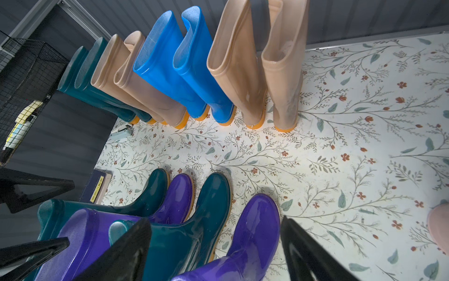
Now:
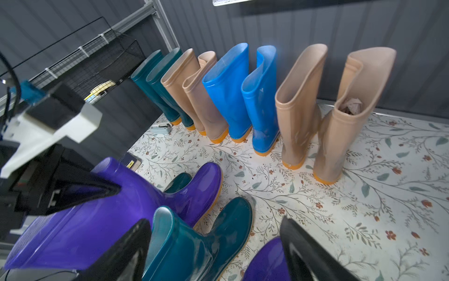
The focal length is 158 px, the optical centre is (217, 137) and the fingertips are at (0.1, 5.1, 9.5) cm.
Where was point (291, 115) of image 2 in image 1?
[230, 78]
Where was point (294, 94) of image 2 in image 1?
[224, 55]
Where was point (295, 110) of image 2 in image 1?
[232, 72]
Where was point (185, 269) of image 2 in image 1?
[170, 263]
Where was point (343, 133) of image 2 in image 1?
[280, 81]
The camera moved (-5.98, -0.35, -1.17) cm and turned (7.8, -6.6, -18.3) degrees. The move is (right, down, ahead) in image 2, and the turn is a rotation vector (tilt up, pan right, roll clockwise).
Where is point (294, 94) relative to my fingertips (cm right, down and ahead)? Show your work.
Match in image 1: (224, 55)
Lens distortion: small
Corrected for the turn = (224, 55) rotated by (-7.8, 6.6, 18.3) degrees = (263, 88)
Parallax in x = 263 - 294 = -31 px
Pixels from centre = 263 - 217 = 46 px
Depth = (focal length * move right - pixels from centre * move ahead) / parallax = (158 * (-5.98) - 46 * (-1.17)) / (-31) = (-944.84 - (-53.82)) / (-31) = -891.02 / (-31) = 28.7 cm
Right of the camera ~ 14.1 cm
Down from the camera ~ -7.4 cm
From the fingertips = (right, down, depth) - fingertips = (14.1, -7.4, 28.7) - (0.1, 5.1, 9.5) = (14.0, -12.5, 19.2) cm
Between the fingers? no
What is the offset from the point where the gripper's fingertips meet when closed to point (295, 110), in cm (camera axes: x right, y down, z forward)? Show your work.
Match in image 1: (232, 72)
Lens distortion: small
Corrected for the turn = (232, 72) rotated by (-7.8, 6.6, 18.3) degrees = (265, 105)
Parallax in x = 265 - 295 = -30 px
Pixels from centre = 265 - 217 = 48 px
Depth = (focal length * move right - pixels from centre * move ahead) / parallax = (158 * (-5.98) - 48 * (-1.17)) / (-30) = (-944.84 - (-56.16)) / (-30) = -888.68 / (-30) = 29.6 cm
Right of the camera ~ 14.6 cm
Down from the camera ~ -4.7 cm
From the fingertips = (right, down, depth) - fingertips = (14.6, -4.7, 29.6) - (0.1, 5.1, 9.5) = (14.5, -9.8, 20.1) cm
Between the fingers? no
